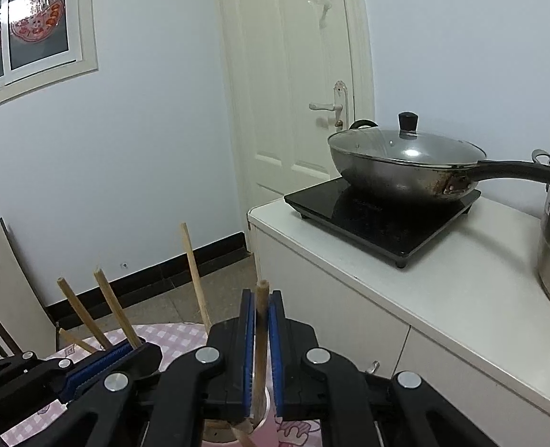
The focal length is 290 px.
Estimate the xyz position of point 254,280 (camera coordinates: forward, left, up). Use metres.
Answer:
(1.668, 0.115, -0.327)

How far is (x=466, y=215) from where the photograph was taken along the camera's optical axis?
1.738 feet

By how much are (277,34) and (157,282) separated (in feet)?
4.955

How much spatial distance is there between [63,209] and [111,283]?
53.4 centimetres

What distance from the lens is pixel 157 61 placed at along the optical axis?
4.177ft

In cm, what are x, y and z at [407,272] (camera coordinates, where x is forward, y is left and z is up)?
(39.8, -19.5, -7.2)

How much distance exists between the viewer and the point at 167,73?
4.353 ft

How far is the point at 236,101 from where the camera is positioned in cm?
148.2

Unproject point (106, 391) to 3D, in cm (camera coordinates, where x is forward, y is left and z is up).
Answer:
(5.7, 4.3, -4.4)

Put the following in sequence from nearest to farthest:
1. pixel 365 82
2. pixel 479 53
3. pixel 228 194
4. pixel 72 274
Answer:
pixel 479 53 < pixel 365 82 < pixel 72 274 < pixel 228 194

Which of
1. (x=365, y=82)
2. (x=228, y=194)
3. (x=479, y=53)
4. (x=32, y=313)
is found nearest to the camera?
(x=479, y=53)

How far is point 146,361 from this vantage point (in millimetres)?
129

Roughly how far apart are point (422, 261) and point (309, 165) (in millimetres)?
824

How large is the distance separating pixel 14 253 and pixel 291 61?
1.684m

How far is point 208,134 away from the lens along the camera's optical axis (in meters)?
1.581

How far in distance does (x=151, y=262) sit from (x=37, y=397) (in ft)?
5.534

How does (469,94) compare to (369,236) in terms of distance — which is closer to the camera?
(369,236)

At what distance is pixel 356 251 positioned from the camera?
0.463 metres

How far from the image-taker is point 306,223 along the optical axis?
56.4cm

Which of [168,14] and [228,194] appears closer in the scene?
[168,14]

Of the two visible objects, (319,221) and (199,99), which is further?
(199,99)

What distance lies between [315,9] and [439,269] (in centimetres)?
92.6

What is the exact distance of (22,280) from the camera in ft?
3.436
